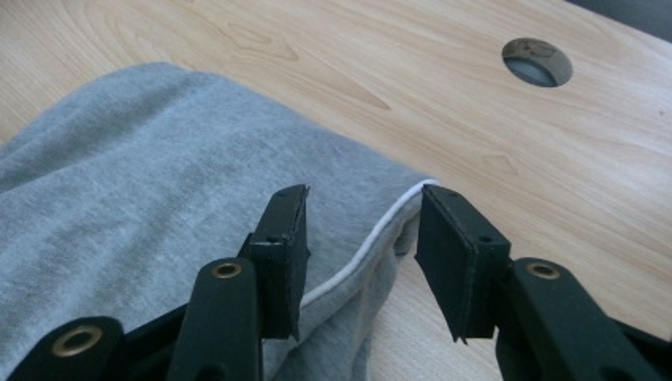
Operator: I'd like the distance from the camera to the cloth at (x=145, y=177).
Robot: ~134 millimeters
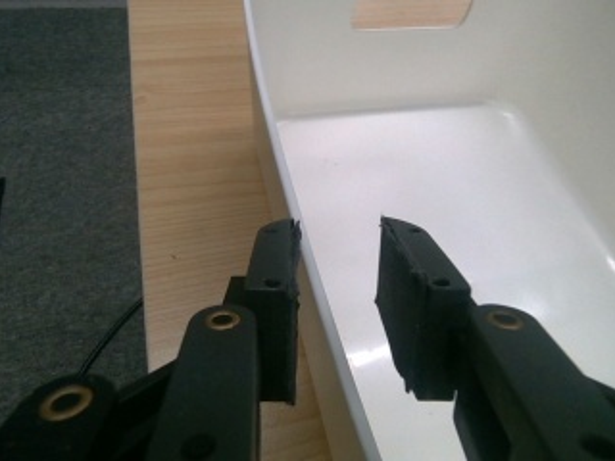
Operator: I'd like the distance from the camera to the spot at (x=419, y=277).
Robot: ~76 millimeters
